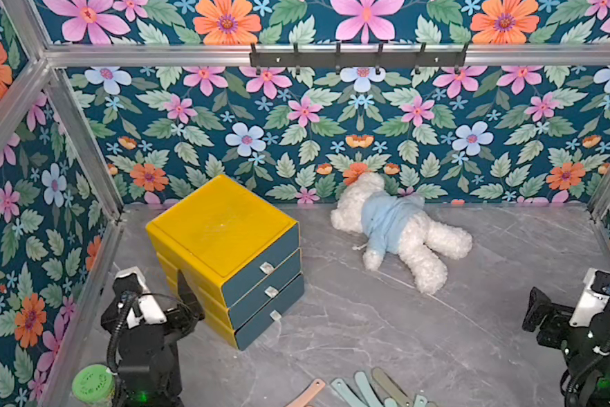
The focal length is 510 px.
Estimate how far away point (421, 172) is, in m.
1.187
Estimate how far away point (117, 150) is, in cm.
113.8
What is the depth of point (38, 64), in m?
0.927
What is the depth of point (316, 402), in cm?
91.8
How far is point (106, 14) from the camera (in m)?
0.898
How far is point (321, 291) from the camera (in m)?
1.074
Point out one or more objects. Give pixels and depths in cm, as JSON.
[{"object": "mint knife", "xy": [348, 396], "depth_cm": 92.1}, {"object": "black hook rail", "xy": [296, 59], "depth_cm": 93.6}, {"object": "white teddy bear blue shirt", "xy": [388, 223], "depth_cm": 107.3}, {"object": "green lidded small jar", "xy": [89, 385], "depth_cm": 88.5}]
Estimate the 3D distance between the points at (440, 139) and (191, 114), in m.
0.539
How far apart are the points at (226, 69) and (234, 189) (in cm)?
24.1
